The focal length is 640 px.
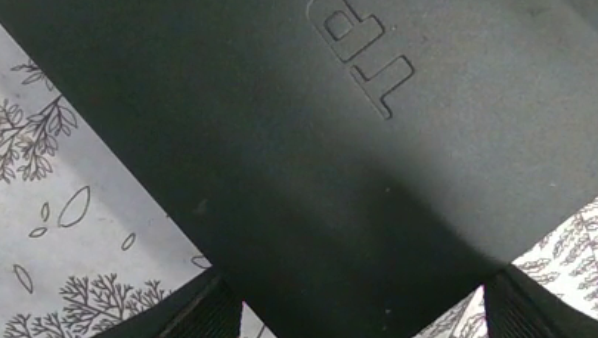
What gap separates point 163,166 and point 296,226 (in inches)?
1.10

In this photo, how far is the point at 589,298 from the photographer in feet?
0.512

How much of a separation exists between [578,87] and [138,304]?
0.111 meters

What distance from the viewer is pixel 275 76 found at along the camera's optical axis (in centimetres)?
12.2

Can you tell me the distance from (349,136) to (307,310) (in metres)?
0.037

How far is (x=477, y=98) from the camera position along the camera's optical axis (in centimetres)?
12.2

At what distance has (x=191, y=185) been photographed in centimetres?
12.6

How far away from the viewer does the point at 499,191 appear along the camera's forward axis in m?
0.125

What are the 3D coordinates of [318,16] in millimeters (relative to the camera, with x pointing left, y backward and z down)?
(-4, -120, -29)

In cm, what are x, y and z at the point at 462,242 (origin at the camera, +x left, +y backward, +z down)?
(-3.4, -12.7, 1.5)

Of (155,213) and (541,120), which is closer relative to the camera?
(541,120)

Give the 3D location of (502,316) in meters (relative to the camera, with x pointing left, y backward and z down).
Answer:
(-0.040, -0.121, 0.029)

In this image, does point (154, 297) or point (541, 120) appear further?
point (154, 297)

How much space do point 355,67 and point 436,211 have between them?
33 mm

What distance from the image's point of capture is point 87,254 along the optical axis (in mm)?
154

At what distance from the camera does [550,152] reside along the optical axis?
0.123 meters

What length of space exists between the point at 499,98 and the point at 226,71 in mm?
53

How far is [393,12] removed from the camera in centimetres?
12.0

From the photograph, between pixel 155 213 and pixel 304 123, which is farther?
pixel 155 213

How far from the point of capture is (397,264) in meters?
0.128

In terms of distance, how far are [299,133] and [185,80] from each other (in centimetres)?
2.3
